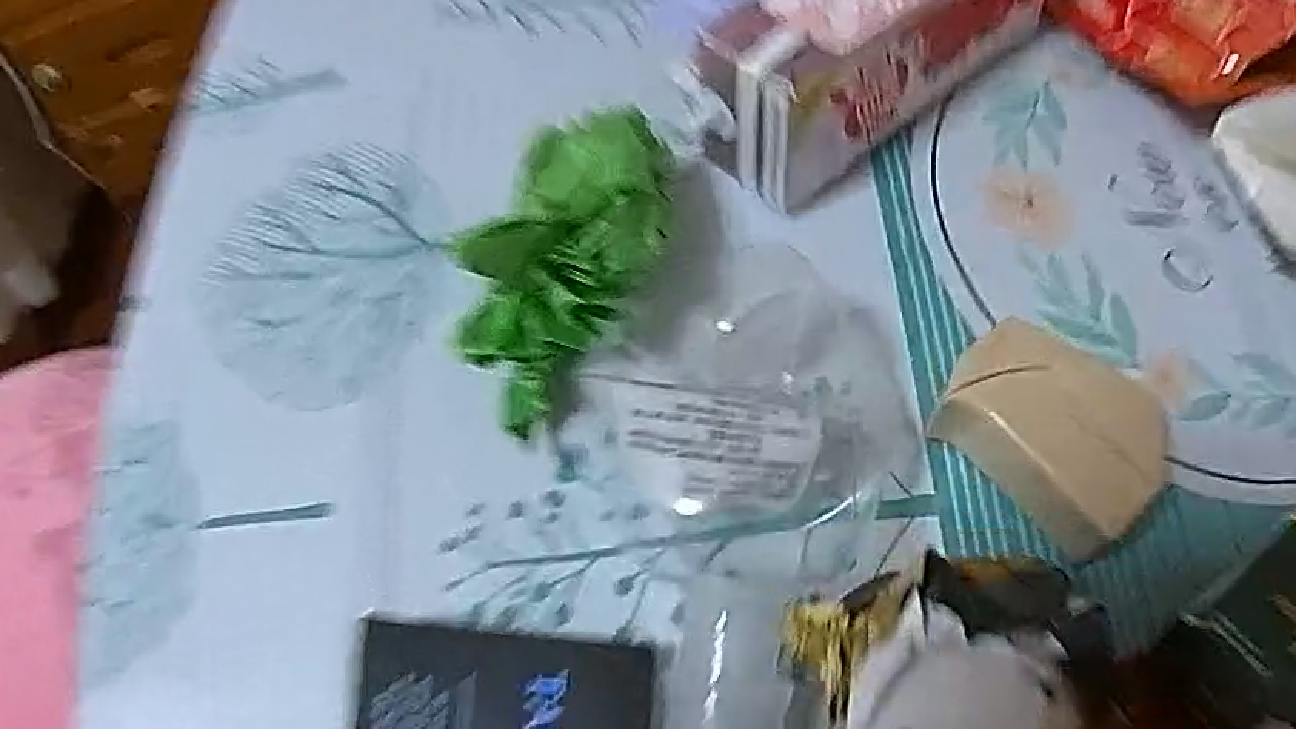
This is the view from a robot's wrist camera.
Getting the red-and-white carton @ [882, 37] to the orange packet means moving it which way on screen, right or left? right
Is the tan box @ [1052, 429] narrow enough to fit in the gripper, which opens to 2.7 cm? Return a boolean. false
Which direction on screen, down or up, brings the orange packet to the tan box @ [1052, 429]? down
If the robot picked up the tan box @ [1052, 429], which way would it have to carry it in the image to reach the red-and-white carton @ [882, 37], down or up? up
